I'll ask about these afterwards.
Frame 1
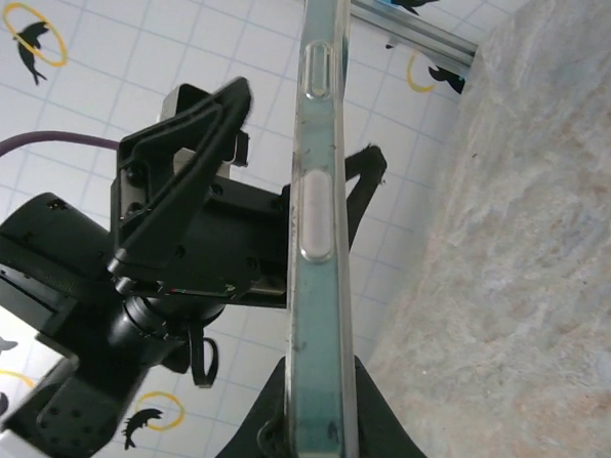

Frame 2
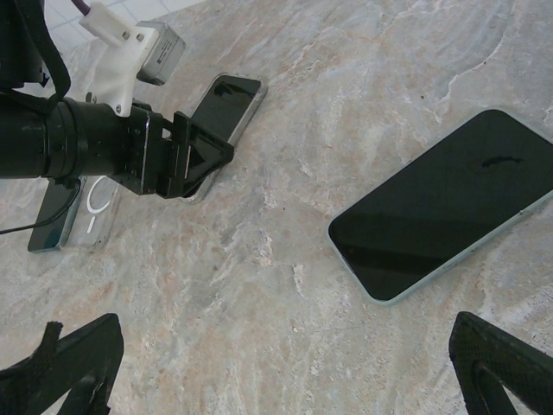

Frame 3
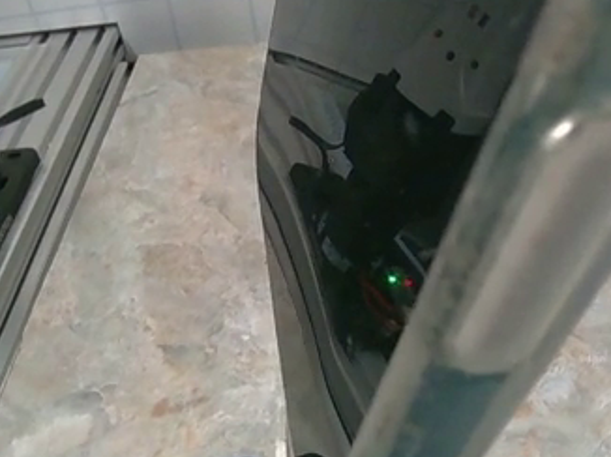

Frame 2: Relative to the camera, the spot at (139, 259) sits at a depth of 340 millimetres.
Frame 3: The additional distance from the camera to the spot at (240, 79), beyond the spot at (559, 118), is 587 millimetres.
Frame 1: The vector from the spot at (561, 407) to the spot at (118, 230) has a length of 309 millimetres.
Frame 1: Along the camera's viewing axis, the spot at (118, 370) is 247 millimetres out.
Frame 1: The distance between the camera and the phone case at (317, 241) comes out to 75 millimetres.
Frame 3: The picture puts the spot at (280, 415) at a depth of 374 millimetres.
